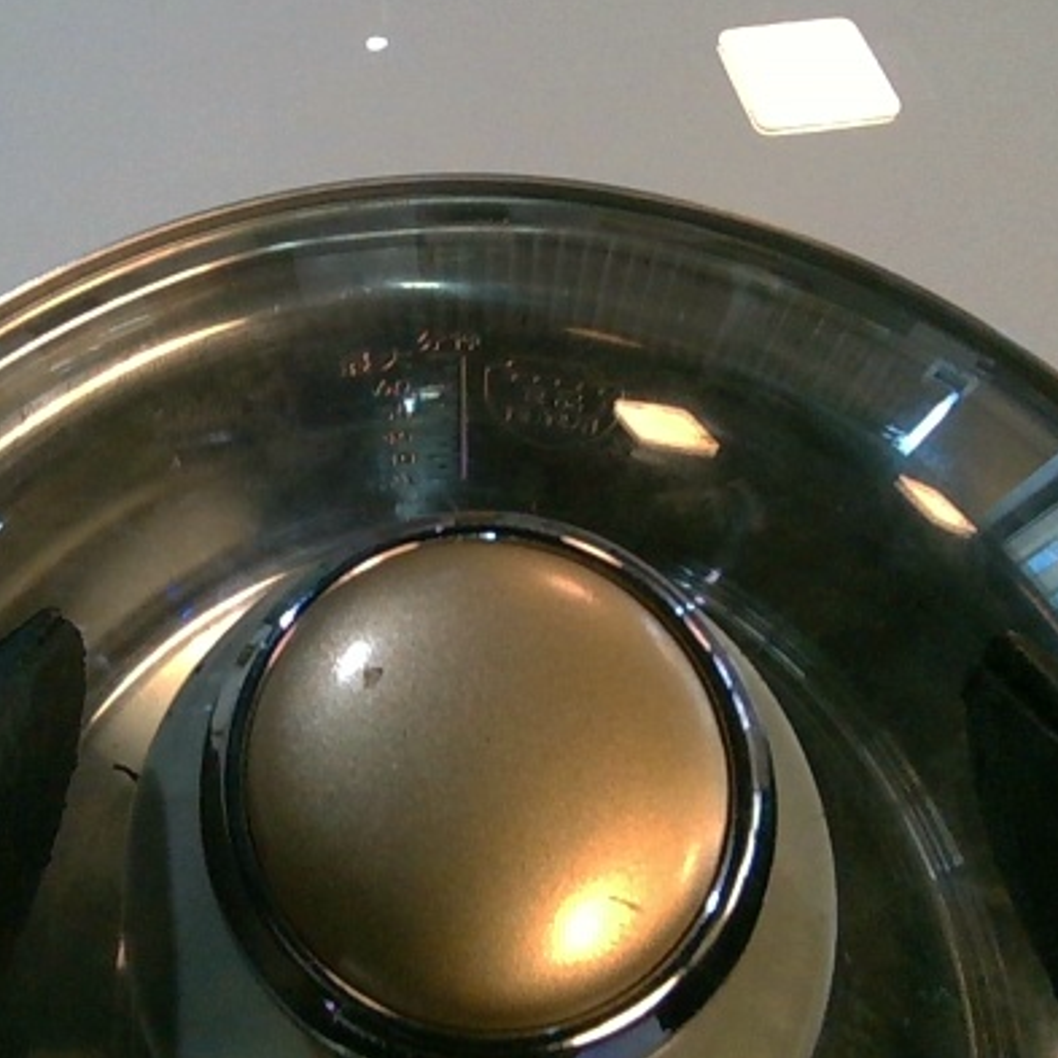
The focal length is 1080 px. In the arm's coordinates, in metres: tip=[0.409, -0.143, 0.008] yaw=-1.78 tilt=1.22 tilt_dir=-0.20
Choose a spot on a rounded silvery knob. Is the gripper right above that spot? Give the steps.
Rounded silvery knob: at (480, 741)
Spot straight below the gripper: (516, 657)
Gap right in the picture: about -0.004 m
Gap up in the picture: about -0.013 m
Picture right, in the arm's axes = (cos(yaw), sin(yaw)) = (cos(-1.78), sin(-1.78)) = (-0.208, -0.978)
Picture up, in the arm's axes = (-sin(yaw), cos(yaw)) = (0.978, -0.208)
Move = gap right * picture right + gap up * picture up = -0.004 * (-0.208, -0.978) + (-0.013) * (0.978, -0.208) = (-0.012, 0.007) m
New position = tip + move = (0.409, -0.143) + (-0.012, 0.007) = (0.397, -0.136) m
Distance to move = sqrt((-0.012)^2 + 0.007^2) = 0.014 m
Lined up (within 0.02 m)? 0.014 < 0.02, so yes
